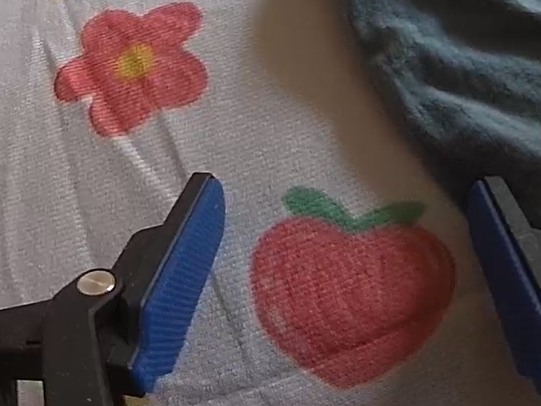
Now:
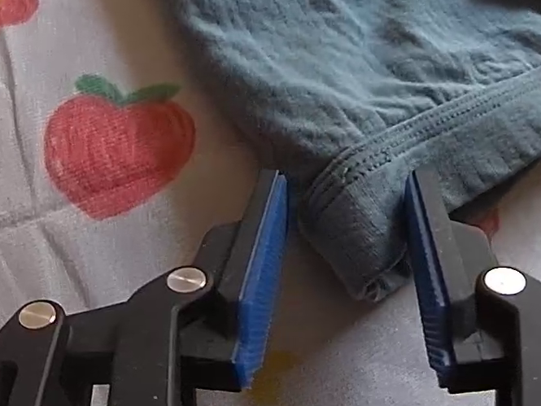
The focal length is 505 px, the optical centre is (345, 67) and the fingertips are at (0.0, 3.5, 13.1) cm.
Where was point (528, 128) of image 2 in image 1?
out of view
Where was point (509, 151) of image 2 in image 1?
out of view
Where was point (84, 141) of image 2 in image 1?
[309, 284]
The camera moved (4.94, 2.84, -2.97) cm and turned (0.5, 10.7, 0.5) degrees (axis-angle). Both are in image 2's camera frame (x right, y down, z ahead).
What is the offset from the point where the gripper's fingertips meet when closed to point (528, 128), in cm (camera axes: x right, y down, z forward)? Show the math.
Match in image 1: out of view, so can't triangulate
Estimated depth: about 14.8 cm
Right of the camera: about 5.7 cm
Down from the camera: about 1.9 cm
From the fingertips = (right, down, depth) - fingertips = (5.7, 1.9, 14.8) - (0.0, 3.5, 13.1) = (5.7, -1.6, 1.7) cm
Between the fingers? no
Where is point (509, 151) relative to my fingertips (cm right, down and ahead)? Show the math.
Match in image 1: out of view, so can't triangulate
Estimated depth: about 14.2 cm
Right of the camera: about 4.9 cm
Down from the camera: about 2.5 cm
From the fingertips = (right, down, depth) - fingertips = (4.9, 2.5, 14.2) - (0.0, 3.5, 13.1) = (4.9, -1.0, 1.1) cm
Between the fingers? maybe
